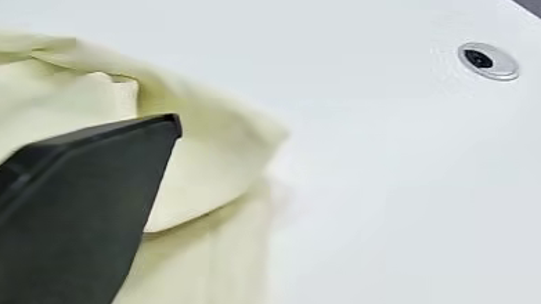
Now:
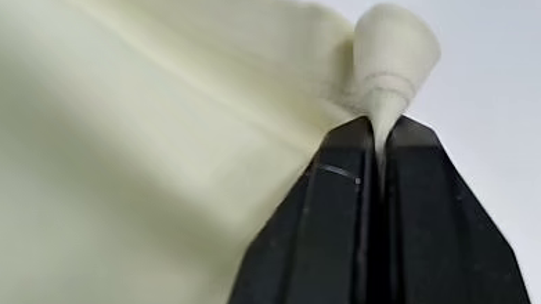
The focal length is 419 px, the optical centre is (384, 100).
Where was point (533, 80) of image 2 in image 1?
out of view
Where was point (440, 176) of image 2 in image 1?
on the gripper
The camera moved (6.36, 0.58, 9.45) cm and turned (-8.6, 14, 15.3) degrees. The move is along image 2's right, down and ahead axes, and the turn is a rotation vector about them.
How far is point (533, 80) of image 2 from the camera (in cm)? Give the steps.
Match in image 1: out of view, so can't triangulate
Depth ~ 22.6 cm
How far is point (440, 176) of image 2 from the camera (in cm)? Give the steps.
Match in image 1: it moves with the camera, so can't triangulate
Depth ~ 7.0 cm
